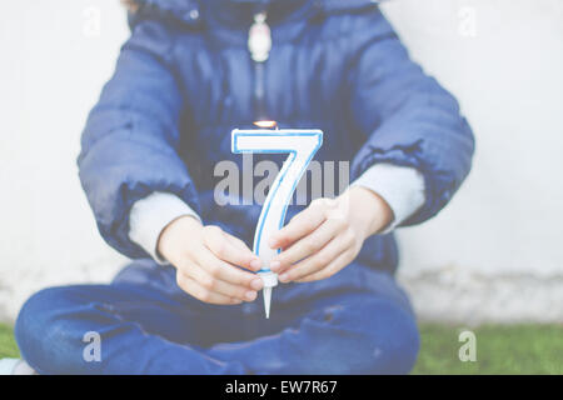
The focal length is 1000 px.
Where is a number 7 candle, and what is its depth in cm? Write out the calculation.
Pixel: (279, 186)
Endpoints: (267, 316), (282, 129)
Apparent size = sqrt((282 - 267)^2 + (316 - 129)^2) = 188 px
Actual size: about 16.4 cm
Distance from the camera = focal length * actual size / apparent size = 1000 * 16.4 / 188 = 87.2 cm
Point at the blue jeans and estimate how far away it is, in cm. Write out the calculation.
Pixel: (218, 331)
Endpoints: (15, 328), (413, 328)
Apparent size = 413 - 15 = 398 px
Actual size: about 37.1 cm
Distance from the camera = focal length * actual size / apparent size = 1000 * 37.1 / 398 = 93.2 cm
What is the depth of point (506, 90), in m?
1.07
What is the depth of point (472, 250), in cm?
108.1
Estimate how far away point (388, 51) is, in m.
1.01
